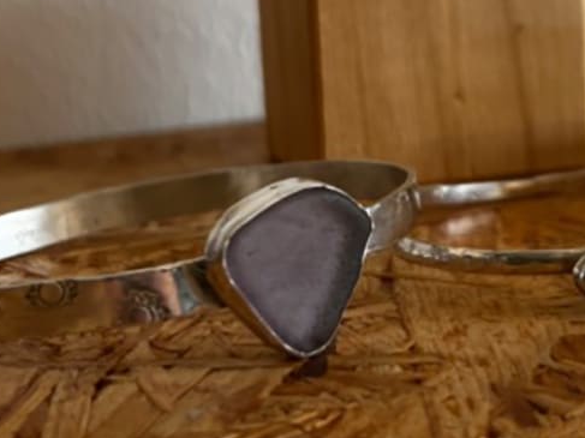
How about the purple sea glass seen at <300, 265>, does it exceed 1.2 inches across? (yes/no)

no

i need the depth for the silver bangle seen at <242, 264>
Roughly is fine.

I'd say 10 inches.

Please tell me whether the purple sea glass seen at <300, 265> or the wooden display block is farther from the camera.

Looks like the wooden display block.

